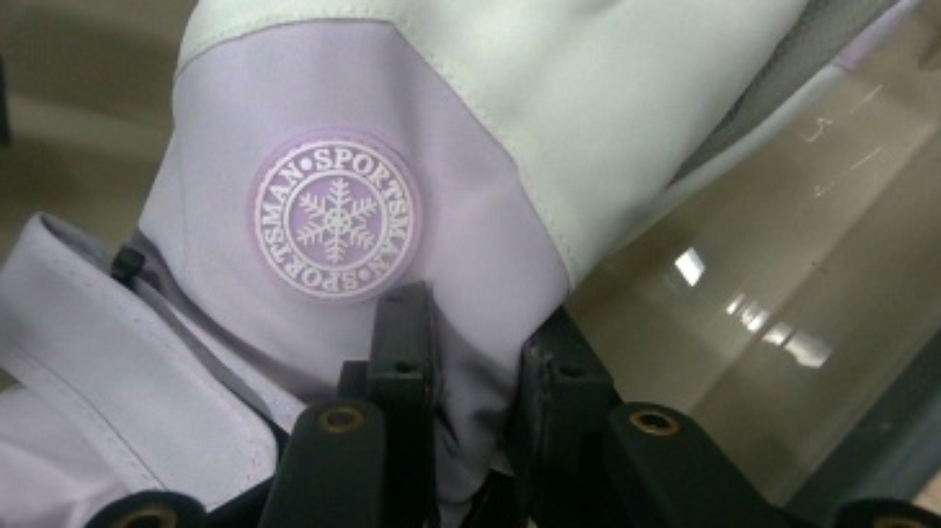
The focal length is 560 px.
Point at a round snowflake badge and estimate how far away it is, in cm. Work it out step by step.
Position in the image: (336, 220)
Endpoints: (253, 217), (418, 217)
Size in the image = 418 − 253 = 165 px
Actual size ≈ 2.4 cm
Depth = focal length × actual size ÷ size in the image = 560 × 2.4 ÷ 165 = 8.1 cm
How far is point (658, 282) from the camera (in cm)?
15.2
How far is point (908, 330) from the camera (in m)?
0.136
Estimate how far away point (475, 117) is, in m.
0.079
